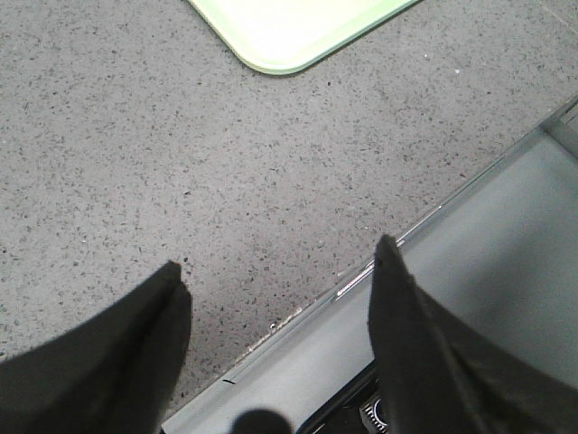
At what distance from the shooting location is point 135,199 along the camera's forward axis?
27.0cm

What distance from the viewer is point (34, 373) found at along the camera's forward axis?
0.07 meters

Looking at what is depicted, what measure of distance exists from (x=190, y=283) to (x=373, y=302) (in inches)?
6.01

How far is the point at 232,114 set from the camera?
299 millimetres

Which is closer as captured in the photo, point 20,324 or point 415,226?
point 20,324

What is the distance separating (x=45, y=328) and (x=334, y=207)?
174mm

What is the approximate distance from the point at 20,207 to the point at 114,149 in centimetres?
6.3

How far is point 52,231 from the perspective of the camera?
0.848 ft

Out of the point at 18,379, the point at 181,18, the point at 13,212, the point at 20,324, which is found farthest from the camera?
the point at 181,18

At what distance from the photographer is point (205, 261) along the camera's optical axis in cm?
25.7

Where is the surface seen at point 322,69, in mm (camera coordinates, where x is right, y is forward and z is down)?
(24, 319, -92)

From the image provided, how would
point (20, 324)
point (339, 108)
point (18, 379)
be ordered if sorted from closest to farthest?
point (18, 379), point (20, 324), point (339, 108)

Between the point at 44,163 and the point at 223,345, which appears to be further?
the point at 44,163

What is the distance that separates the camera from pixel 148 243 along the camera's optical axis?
0.851ft

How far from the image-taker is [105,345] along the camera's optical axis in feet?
0.25

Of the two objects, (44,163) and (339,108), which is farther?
(339,108)

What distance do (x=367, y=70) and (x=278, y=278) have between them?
6.51 inches

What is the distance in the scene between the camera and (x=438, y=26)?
343 millimetres

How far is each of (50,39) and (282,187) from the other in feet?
0.64

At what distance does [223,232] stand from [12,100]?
16.6 cm

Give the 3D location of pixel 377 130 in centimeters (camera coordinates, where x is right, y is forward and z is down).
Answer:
(6.0, 30.1, -4.5)

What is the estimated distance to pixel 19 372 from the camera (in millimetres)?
68

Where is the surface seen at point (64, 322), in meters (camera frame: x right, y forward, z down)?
(-0.121, 0.239, 0.067)
